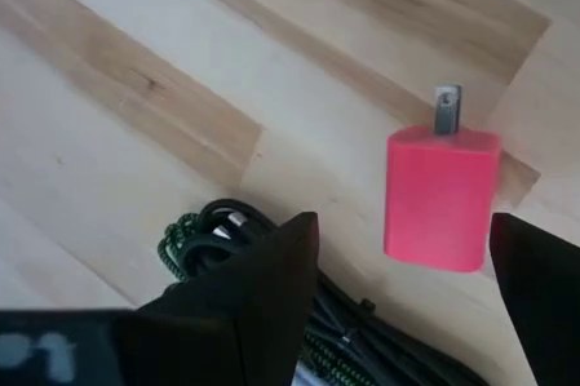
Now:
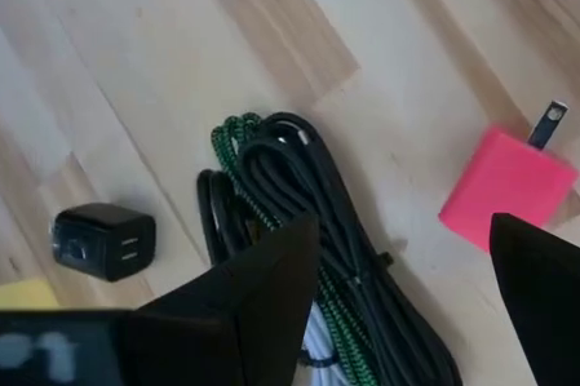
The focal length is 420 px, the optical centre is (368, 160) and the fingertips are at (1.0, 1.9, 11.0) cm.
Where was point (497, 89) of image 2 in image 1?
[398, 92]
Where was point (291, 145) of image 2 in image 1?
[228, 232]
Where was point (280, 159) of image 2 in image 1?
[223, 255]
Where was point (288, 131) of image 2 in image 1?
[222, 218]
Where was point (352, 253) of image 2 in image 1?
[330, 317]
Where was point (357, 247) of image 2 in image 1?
[331, 306]
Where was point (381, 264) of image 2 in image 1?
[362, 313]
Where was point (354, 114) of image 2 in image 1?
[279, 174]
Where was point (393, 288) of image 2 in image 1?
[383, 330]
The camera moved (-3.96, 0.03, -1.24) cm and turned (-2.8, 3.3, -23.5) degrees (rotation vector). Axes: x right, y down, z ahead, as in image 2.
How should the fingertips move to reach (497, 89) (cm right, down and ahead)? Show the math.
In image 1: (398, 92)
Lens distortion: small
Without the rotation = (398, 92) rotated by (2.8, -3.3, 23.5) degrees = (403, 85)
Shift in x = 403 - 497 = -94 px
Pixels from centre = 403 - 368 = 35 px
Depth = (focal length × move right - pixels from centre × move ahead) / shift = (420 × (-3.96) - 35 × (-1.24)) / (-94) = (-1663.2 - (-43.4)) / (-94) = -1619.8 / (-94) = 17.2 cm
Right of the camera = (x - centre x) × depth / focal length = (497 - 368) × 17.2 / 420 = 5.3 cm
Down from the camera = (y - centre y) × depth / focal length = (89 - 160) × 17.2 / 420 = -2.9 cm
From the fingertips = (right, down, depth) - fingertips = (5.3, -2.9, 17.2) - (1.0, 1.9, 11.0) = (4.3, -4.8, 6.2) cm
Between the fingers? no
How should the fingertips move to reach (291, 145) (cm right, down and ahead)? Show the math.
In image 1: (228, 232)
Lens distortion: small
Without the rotation = (228, 232) rotated by (2.8, -3.3, 23.5) degrees = (188, 145)
Shift in x = 188 - 291 = -103 px
Pixels from centre = 188 - 368 = -180 px
Depth = (focal length × move right - pixels from centre × move ahead) / shift = (420 × (-3.96) - (-180) × (-1.24)) / (-103) = (-1663.2 - 223.2) / (-103) = -1886.4 / (-103) = 18.3 cm
Right of the camera = (x - centre x) × depth / focal length = (291 - 368) × 18.3 / 420 = -3.4 cm
Down from the camera = (y - centre y) × depth / focal length = (145 - 160) × 18.3 / 420 = -0.7 cm
From the fingertips = (right, down, depth) - fingertips = (-3.4, -0.7, 18.3) - (1.0, 1.9, 11.0) = (-4.4, -2.6, 7.3) cm
Between the fingers? no
